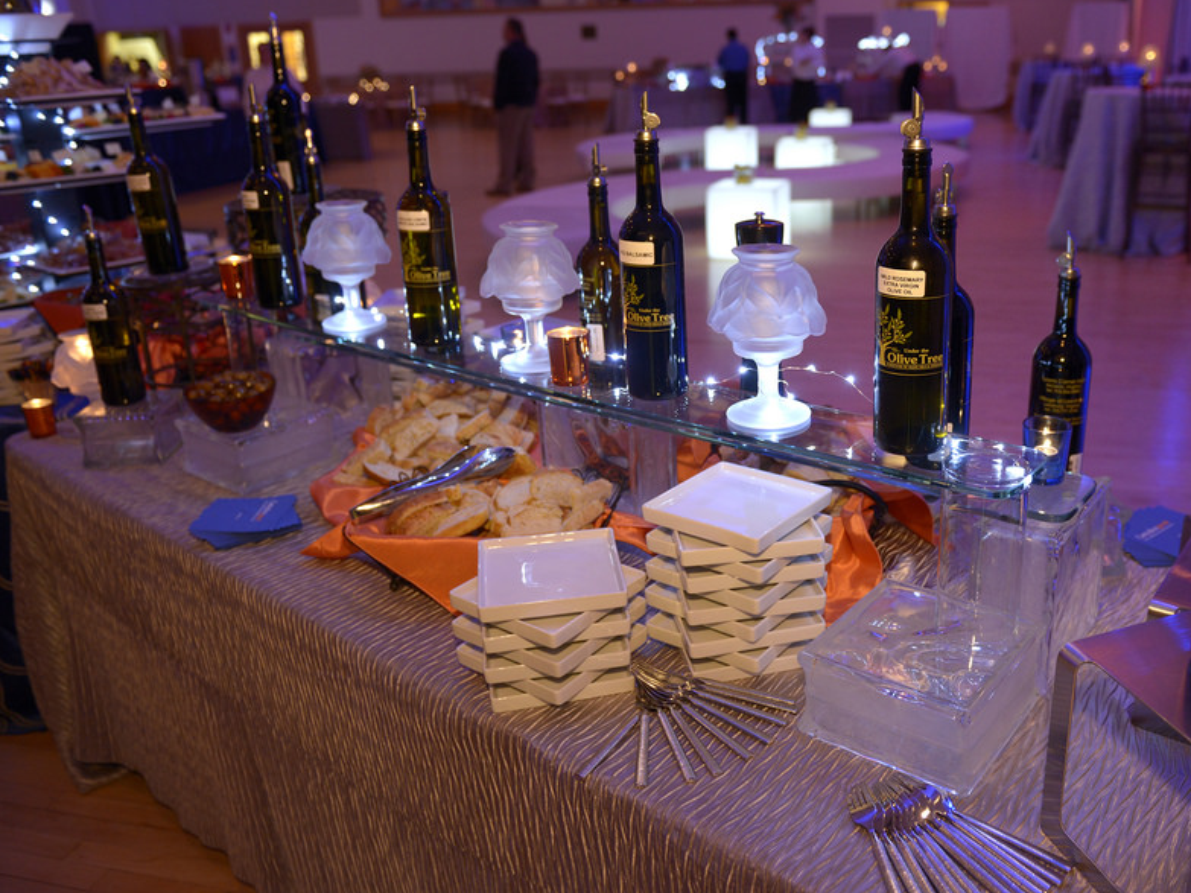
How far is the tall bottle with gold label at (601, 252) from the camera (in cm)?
157.7
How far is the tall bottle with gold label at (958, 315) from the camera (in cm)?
129.7
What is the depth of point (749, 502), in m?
1.21
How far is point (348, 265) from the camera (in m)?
1.83
